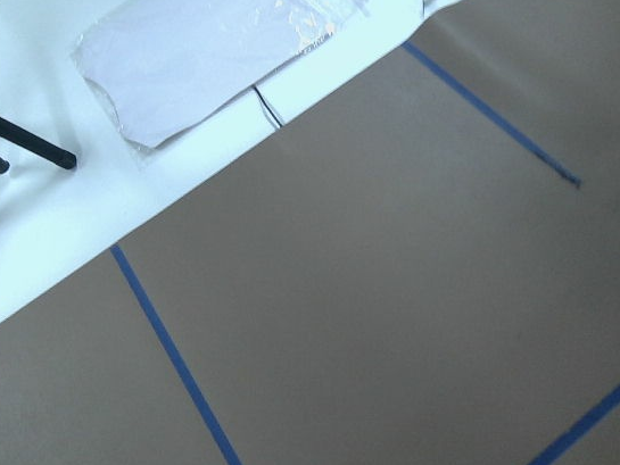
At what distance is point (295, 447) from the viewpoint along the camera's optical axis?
45.2 cm

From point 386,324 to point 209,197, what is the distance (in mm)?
233

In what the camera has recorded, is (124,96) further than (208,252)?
Yes

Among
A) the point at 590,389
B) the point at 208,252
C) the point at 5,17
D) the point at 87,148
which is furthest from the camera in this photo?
the point at 5,17

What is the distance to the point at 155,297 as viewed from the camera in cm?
53.3

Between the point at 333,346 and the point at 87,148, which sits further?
the point at 87,148

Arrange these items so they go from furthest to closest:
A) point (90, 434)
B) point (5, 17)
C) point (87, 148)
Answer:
point (5, 17)
point (87, 148)
point (90, 434)

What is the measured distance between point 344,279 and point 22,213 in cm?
49.6

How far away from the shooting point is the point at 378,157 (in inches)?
22.14

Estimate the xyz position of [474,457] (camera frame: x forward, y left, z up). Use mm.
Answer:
(430, -132, -180)

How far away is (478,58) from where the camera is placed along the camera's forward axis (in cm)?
59.7

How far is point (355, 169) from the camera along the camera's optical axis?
22.05 inches

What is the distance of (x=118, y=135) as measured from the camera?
0.765 m

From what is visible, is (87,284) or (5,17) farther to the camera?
(5,17)

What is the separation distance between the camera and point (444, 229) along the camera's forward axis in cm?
51.7

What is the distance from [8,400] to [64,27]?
0.646m

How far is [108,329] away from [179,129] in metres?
0.333

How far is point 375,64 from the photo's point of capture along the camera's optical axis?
24.25 inches

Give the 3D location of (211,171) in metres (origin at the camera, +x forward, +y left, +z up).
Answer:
(0.715, 0.135, 0.084)

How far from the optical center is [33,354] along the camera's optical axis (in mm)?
524

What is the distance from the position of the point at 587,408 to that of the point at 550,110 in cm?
29.6

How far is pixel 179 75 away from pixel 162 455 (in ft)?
1.800

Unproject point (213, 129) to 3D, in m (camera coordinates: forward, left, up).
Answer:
(0.746, 0.137, 0.147)
